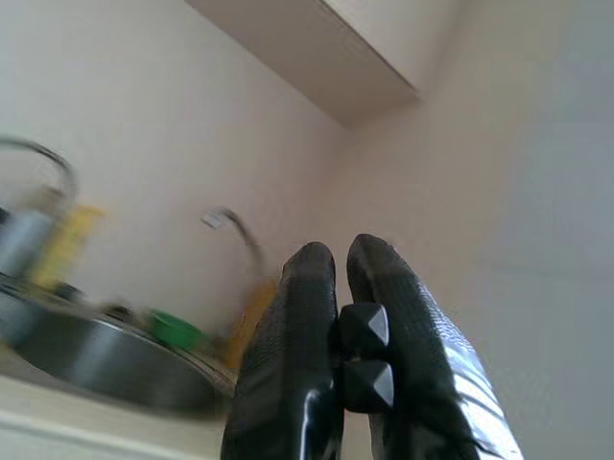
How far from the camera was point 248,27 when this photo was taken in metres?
0.915

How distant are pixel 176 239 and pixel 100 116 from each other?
320mm

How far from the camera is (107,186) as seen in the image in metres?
0.865

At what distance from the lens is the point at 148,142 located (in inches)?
35.49

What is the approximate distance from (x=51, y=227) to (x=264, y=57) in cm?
63.8

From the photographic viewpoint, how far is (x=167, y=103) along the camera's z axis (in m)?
0.921

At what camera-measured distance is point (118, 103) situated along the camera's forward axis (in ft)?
2.868

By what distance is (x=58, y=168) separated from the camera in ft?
2.708

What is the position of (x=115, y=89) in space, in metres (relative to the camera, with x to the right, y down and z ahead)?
(-0.432, -0.306, 0.871)

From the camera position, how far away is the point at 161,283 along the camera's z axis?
3.025 feet

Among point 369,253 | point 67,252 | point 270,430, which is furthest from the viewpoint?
point 67,252

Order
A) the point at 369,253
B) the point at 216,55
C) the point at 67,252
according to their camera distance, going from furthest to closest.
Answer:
the point at 216,55, the point at 67,252, the point at 369,253

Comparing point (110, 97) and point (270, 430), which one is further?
point (110, 97)

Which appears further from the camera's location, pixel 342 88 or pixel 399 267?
pixel 342 88

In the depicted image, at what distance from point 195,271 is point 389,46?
69.8cm

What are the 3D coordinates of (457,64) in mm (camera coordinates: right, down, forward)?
(356, -380, 913)

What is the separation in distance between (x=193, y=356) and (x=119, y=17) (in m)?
0.782

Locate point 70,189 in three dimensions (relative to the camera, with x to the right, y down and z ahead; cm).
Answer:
(-51.1, -7.7, 83.4)

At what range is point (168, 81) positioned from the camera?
921 millimetres

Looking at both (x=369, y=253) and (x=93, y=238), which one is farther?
(x=93, y=238)

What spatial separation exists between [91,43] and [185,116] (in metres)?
0.243

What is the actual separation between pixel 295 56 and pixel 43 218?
26.26 inches

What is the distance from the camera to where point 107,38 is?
86.3 centimetres
